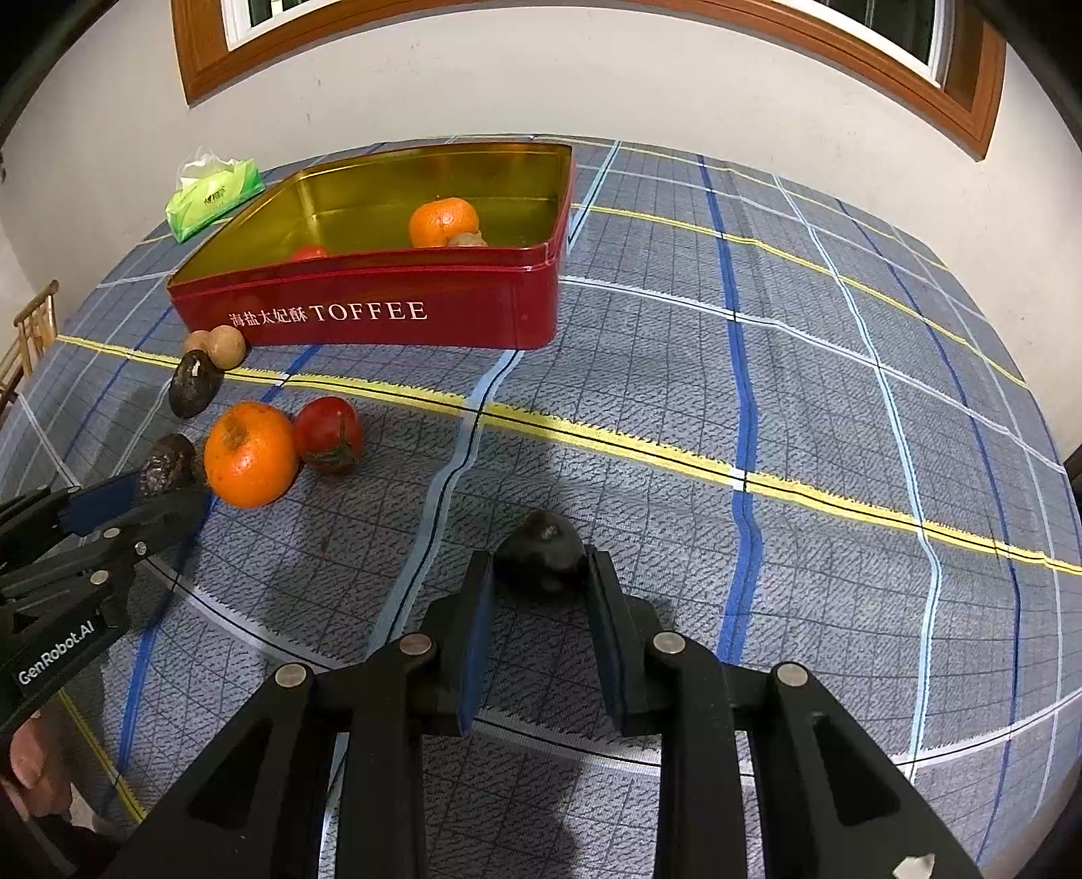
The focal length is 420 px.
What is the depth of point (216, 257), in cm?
19.5
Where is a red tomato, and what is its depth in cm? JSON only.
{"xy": [328, 435], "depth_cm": 13.2}
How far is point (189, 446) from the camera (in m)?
0.131
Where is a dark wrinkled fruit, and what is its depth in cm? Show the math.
Position in the image: (542, 556)
Endpoints: (496, 551), (584, 555)
Apparent size = sqrt((584 - 496)^2 + (555 - 551)^2) = 88 px
Physical size ≈ 2.5 cm
Depth = focal length * physical size / apparent size = 420 * 2.5 / 88 = 11.9 cm
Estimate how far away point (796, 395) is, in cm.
17.2
